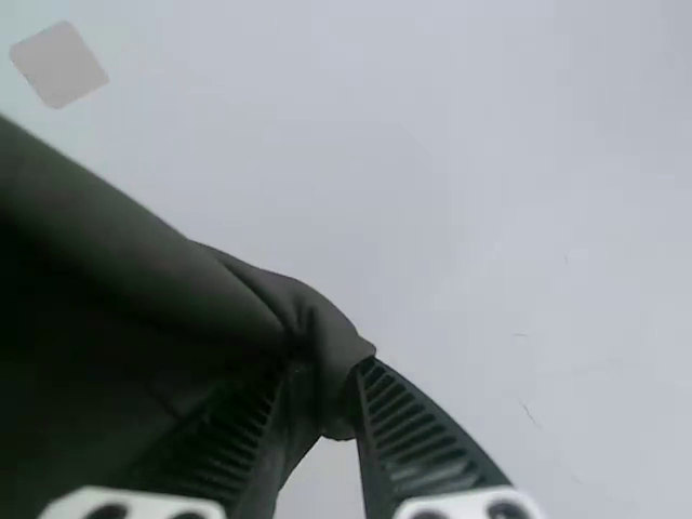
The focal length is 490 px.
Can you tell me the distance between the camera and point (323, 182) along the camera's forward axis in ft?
1.77

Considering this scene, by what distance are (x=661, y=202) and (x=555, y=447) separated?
33.0cm

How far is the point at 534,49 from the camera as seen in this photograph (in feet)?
1.86

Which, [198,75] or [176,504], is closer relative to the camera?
[176,504]

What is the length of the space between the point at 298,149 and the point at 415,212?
149 mm

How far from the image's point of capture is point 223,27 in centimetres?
48.0

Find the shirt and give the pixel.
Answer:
(142, 314)

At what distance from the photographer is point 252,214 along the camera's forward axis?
0.53m

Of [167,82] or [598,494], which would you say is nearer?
[167,82]

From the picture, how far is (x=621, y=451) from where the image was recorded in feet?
2.00

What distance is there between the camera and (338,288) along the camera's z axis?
1.809ft

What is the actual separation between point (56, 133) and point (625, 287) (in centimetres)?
64.7

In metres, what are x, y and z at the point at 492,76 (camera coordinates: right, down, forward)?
(0.156, -0.210, 0.559)

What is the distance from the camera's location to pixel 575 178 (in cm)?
59.2

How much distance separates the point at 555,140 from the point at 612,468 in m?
0.41

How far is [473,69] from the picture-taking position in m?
0.55

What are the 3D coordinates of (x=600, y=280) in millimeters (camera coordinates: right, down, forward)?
(301, 25, 604)

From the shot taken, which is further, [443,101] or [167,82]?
[443,101]
